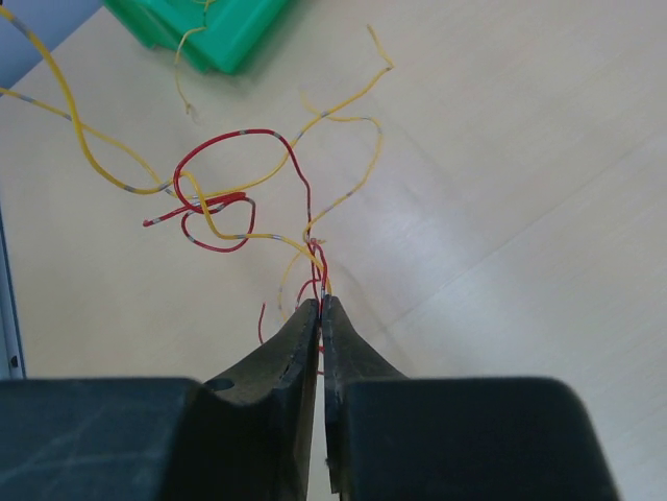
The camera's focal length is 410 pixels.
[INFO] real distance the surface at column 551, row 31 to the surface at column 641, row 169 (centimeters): 10.7
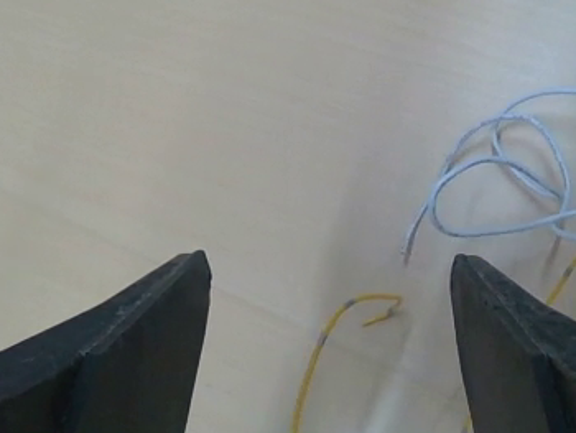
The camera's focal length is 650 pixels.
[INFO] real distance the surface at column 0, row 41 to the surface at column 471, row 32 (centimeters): 20.0
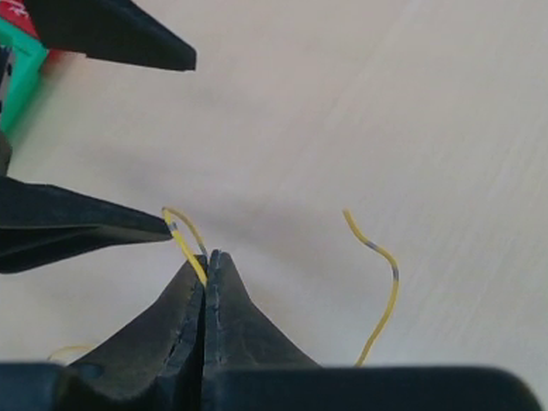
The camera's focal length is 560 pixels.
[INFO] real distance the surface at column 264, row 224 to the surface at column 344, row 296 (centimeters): 7.0
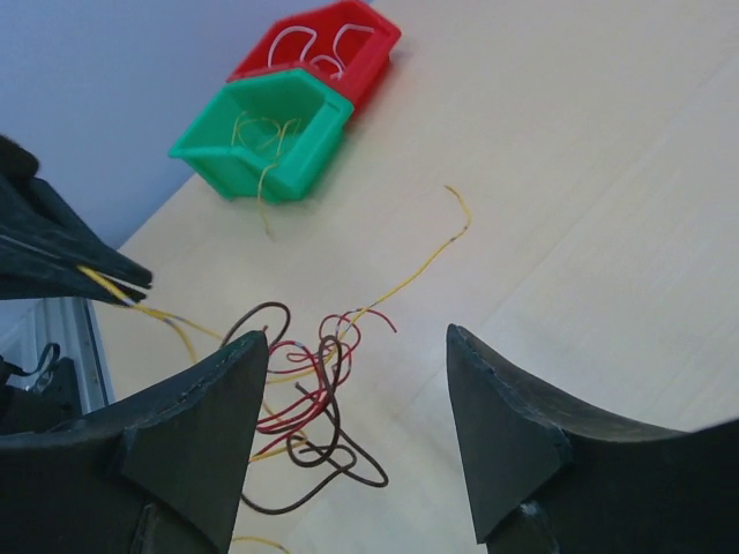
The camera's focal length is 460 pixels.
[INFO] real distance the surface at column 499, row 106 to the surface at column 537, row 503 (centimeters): 39.8
